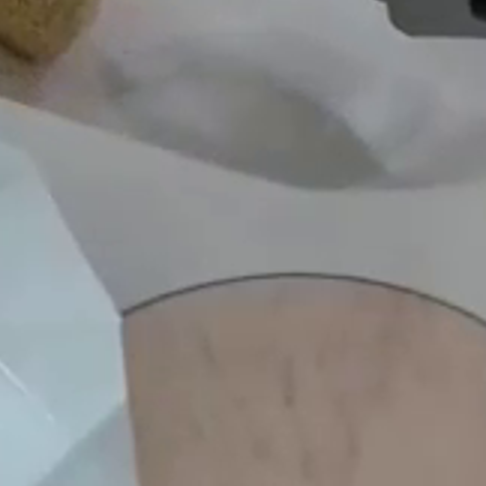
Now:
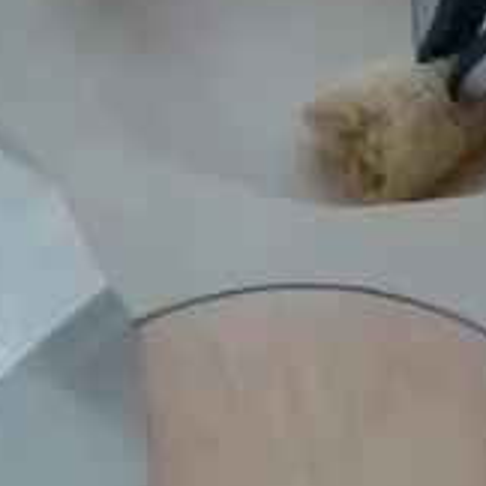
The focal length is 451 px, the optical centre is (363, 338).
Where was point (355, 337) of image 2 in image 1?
moved
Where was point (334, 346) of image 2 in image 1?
moved
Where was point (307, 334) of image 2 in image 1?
moved
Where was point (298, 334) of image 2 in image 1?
moved
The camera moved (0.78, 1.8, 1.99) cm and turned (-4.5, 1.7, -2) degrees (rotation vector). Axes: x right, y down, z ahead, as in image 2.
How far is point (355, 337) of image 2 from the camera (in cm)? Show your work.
In image 1: it moved, so can't triangulate
Depth ≈ 6.2 cm
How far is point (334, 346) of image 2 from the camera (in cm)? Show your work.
In image 1: it moved, so can't triangulate
Depth ≈ 6.1 cm
